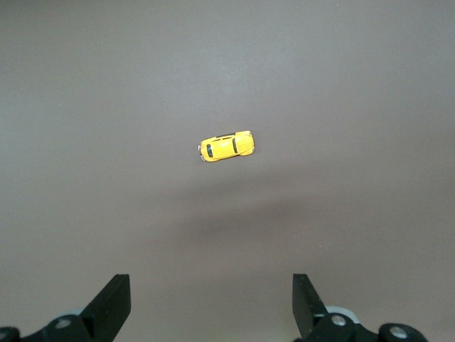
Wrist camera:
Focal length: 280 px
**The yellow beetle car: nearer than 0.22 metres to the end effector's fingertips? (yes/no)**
no

